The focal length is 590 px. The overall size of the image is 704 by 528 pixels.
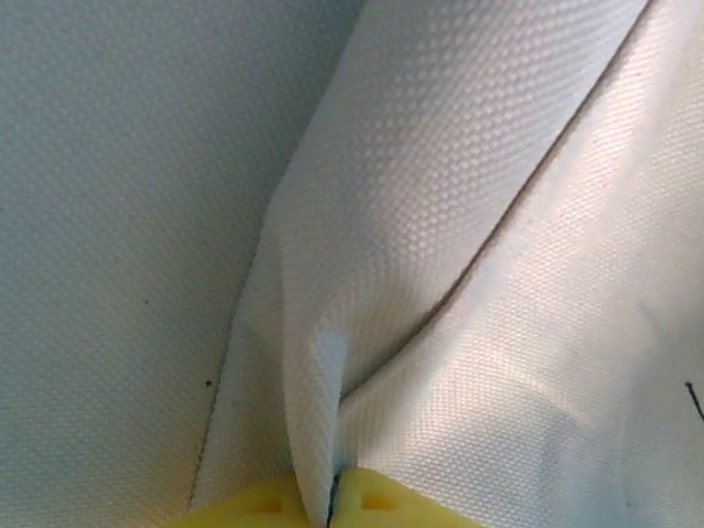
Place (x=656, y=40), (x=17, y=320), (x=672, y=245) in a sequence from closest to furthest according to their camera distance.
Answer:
(x=17, y=320) → (x=656, y=40) → (x=672, y=245)

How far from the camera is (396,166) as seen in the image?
0.253 feet

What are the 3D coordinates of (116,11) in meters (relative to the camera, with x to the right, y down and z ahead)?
(-0.028, -0.030, 0.070)

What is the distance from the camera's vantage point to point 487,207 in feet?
0.281

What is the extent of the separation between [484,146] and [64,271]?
0.185 ft

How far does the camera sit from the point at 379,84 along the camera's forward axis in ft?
0.247

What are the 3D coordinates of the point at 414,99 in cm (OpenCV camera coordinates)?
(0.8, -2.0, 7.4)

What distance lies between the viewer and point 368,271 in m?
0.081

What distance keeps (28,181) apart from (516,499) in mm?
110

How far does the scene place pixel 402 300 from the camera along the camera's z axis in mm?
86

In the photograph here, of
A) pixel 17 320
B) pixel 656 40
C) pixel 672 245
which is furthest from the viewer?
pixel 672 245

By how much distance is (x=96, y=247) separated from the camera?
75mm

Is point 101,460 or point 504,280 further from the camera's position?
point 504,280

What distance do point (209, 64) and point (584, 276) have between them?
87 millimetres

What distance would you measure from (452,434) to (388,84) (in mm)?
69

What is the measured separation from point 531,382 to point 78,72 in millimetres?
101

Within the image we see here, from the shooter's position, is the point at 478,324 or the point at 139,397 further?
the point at 478,324

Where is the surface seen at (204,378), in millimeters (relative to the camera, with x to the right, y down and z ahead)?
(-22, 17, 87)

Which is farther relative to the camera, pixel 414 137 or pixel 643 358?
pixel 643 358

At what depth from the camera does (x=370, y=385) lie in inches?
3.69

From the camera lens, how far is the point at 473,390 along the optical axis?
0.114 meters

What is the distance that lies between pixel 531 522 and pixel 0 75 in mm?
126

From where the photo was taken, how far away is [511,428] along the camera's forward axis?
0.404 ft
